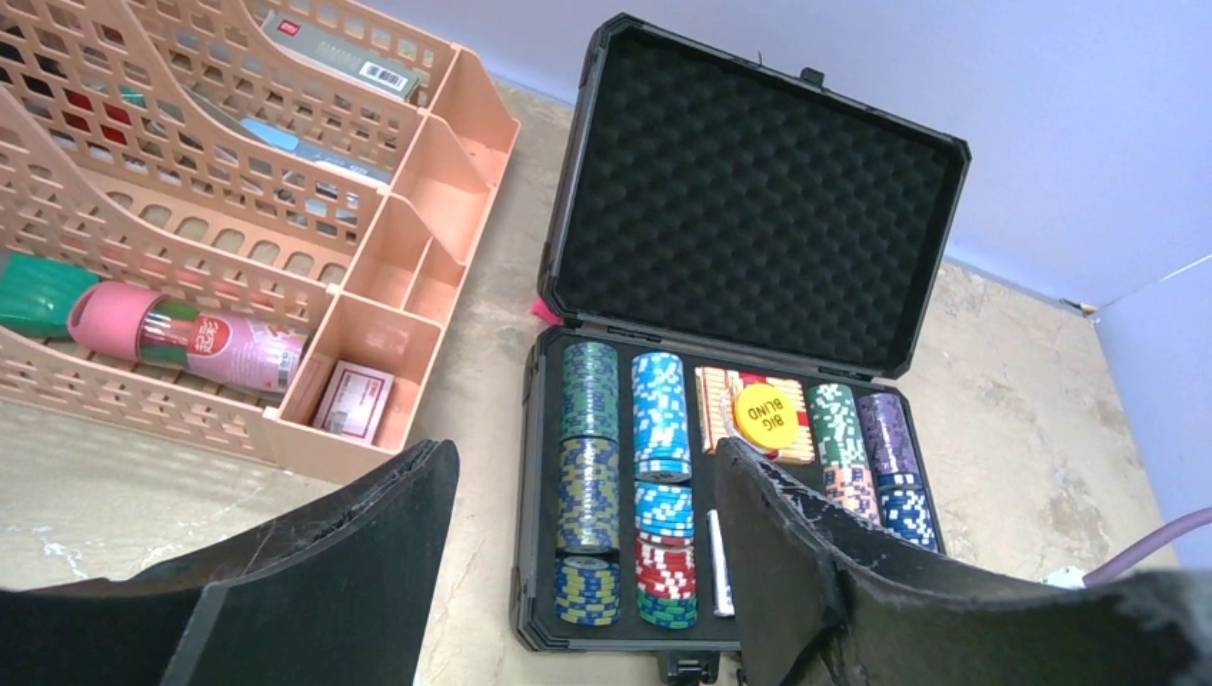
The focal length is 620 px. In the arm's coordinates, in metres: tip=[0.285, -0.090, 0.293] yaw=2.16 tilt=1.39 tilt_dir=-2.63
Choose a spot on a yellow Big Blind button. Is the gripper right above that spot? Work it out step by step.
Yellow Big Blind button: pixel (763, 408)
Going straight down, the gripper lands at: (430, 612)
Gap right in the image ≈ 0.202 m
Gap up in the image ≈ 0.137 m
Image right, in the arm's axes = (cos(yaw), sin(yaw)) = (cos(2.16), sin(2.16)) = (-0.556, 0.831)
Image up, in the arm's axes = (-sin(yaw), cos(yaw)) = (-0.831, -0.556)
Move = gap right × image right + gap up × image up = 0.202 × (-0.556, 0.831) + 0.137 × (-0.831, -0.556) = (-0.226, 0.092) m
New position = tip + move = (0.285, -0.090) + (-0.226, 0.092) = (0.059, 0.002) m
Length of the move = √((-0.226)² + 0.092²) = 0.244 m
Lined up (within 0.02 m)? 0.244 ≥ 0.02, so no
